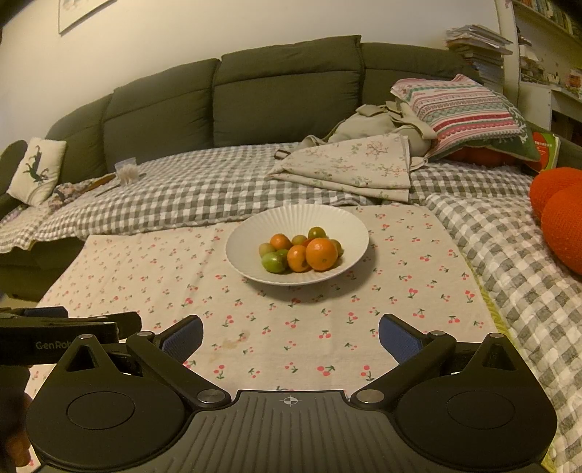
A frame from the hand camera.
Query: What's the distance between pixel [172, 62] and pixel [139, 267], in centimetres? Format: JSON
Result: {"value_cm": 115.2}
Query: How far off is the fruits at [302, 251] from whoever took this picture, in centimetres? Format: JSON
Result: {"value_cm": 36.6}
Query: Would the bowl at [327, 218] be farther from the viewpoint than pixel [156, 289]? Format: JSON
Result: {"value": true}
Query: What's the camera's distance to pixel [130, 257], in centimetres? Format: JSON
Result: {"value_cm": 49.1}
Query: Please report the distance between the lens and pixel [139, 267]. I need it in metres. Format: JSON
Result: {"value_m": 0.456}
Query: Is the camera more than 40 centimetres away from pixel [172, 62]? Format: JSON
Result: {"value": true}
